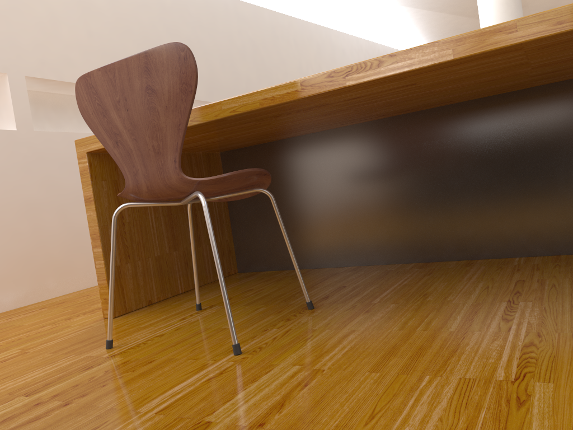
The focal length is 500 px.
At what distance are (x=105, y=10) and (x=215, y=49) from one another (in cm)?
100

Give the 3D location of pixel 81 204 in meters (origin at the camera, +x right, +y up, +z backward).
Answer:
(-1.04, 0.06, -2.53)

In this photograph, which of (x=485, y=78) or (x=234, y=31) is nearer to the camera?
(x=485, y=78)

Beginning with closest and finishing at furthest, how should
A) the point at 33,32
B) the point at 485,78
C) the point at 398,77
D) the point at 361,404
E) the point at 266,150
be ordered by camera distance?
the point at 361,404
the point at 398,77
the point at 485,78
the point at 266,150
the point at 33,32

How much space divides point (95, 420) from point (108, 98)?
2.37 feet

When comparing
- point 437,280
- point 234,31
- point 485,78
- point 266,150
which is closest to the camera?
point 485,78

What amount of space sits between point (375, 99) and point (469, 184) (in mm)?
558

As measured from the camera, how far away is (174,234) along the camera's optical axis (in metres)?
1.95

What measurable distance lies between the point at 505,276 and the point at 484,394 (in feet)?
2.65

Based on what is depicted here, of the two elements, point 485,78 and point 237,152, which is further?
point 237,152

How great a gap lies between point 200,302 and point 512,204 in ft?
3.67

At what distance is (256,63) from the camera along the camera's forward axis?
4.14m

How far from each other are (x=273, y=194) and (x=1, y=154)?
1220 millimetres

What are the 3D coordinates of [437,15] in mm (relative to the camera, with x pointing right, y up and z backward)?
(2247, 2973, -7395)

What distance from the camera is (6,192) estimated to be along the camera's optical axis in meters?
2.20

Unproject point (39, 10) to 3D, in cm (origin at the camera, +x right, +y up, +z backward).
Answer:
(-121, 100, -243)

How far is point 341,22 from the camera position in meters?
6.23

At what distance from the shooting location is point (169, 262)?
1908 mm

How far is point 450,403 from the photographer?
71cm

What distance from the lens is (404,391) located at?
774 mm

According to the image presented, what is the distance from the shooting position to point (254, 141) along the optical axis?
6.67 feet

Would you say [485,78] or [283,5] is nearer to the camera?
[485,78]

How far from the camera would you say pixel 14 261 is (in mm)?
2199
